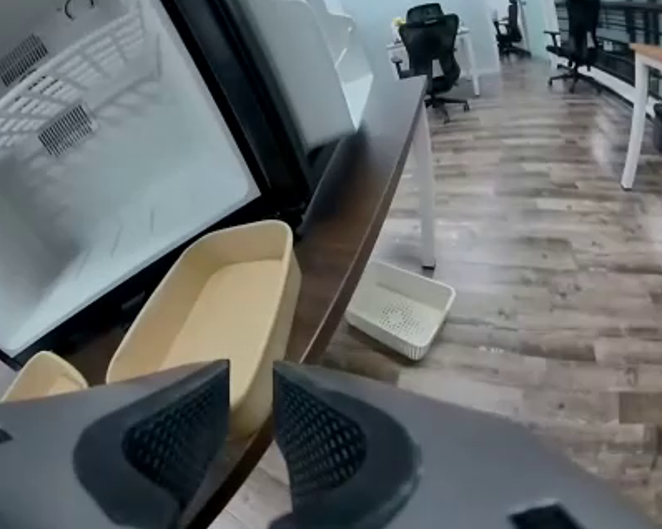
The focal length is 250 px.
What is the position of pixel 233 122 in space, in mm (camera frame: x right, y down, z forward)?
(-83, -131, 195)

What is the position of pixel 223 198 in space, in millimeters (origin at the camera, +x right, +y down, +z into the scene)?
(-111, -70, 242)

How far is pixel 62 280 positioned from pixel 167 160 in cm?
25.6

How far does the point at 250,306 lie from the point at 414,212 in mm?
1452

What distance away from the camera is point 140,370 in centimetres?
14.5

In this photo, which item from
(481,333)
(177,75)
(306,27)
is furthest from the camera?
(481,333)

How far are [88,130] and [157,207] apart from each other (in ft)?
0.599

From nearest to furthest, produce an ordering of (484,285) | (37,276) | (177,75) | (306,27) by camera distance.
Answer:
1. (306,27)
2. (177,75)
3. (37,276)
4. (484,285)

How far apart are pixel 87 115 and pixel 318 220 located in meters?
0.391

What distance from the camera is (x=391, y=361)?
92.8 cm

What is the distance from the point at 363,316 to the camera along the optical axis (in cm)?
92.0

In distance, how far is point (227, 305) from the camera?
205 millimetres

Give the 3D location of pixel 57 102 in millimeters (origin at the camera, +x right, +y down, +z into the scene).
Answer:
(-330, -208, 154)

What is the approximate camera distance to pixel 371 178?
303 mm

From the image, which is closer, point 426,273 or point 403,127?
point 403,127

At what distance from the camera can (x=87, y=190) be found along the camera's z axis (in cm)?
27.1

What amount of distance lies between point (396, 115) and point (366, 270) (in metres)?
0.741

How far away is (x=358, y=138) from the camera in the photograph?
40.3 centimetres

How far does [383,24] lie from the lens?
2846 millimetres

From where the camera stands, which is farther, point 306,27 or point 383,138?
point 383,138

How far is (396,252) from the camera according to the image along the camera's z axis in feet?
4.286

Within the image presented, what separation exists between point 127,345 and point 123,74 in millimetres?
395

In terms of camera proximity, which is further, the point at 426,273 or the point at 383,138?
the point at 426,273
